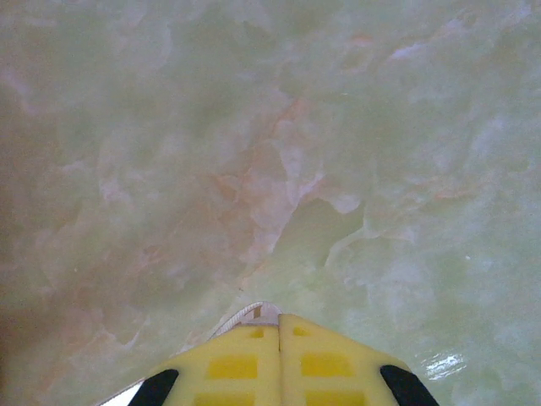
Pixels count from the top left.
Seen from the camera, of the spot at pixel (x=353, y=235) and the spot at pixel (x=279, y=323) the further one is the spot at pixel (x=353, y=235).
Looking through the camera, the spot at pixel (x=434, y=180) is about 15.4 centimetres away.
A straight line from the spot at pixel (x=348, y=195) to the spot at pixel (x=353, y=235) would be 1.9 centimetres long.
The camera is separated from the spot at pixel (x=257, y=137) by 16.2 centimetres.
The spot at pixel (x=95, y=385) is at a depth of 17.1 centimetres.
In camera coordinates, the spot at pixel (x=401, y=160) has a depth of 15.6 centimetres.
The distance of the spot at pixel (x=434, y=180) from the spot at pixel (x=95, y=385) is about 20.1 centimetres.
